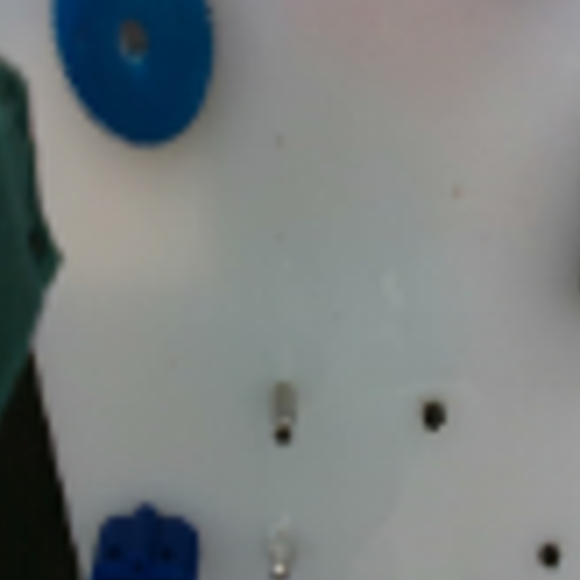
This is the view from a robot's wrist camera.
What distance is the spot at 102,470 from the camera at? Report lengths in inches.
16.3 in

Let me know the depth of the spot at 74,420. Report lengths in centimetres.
39.8 cm

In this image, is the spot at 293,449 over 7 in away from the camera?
yes

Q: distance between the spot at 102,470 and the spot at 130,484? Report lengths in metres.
0.026 m

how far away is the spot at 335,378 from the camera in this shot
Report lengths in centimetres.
37.0 cm

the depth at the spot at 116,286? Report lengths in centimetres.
36.0 cm

